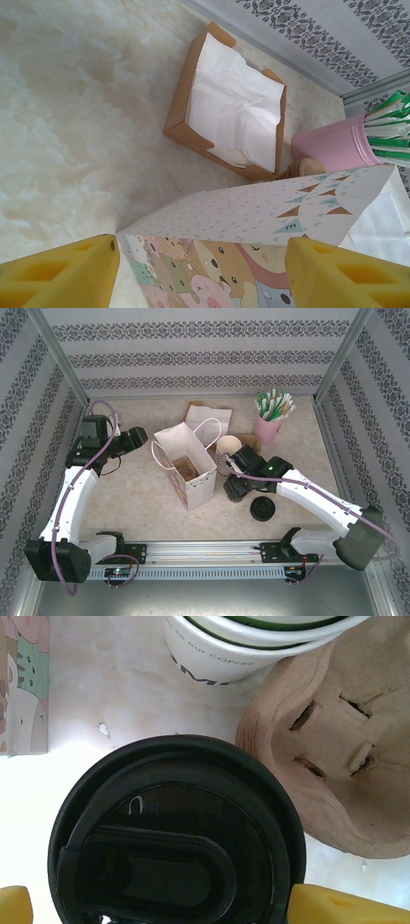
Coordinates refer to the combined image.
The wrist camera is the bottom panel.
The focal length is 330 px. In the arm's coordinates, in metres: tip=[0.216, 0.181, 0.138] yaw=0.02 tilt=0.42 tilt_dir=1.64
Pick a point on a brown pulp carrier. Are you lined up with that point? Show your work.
Brown pulp carrier: pixel (343, 756)
Going straight down, the gripper lands at: (161, 894)
Error right in the image ≈ 0.104 m
Error up in the image ≈ 0.043 m
Image right, in the arm's axes = (cos(yaw), sin(yaw)) = (cos(0.02), sin(0.02)) = (1.000, 0.020)
Image up, in the arm's axes = (-sin(yaw), cos(yaw)) = (-0.020, 1.000)
Move = error right × image right + error up × image up = 0.104 × (1.000, 0.020) + 0.043 × (-0.020, 1.000) = (0.103, 0.045) m
New position = tip + move = (0.216, 0.181) + (0.103, 0.045) = (0.319, 0.226) m
Length of the move = √(0.103² + 0.045²) = 0.112 m
Lined up (within 0.02 m)? 0.112 ≥ 0.02, so no
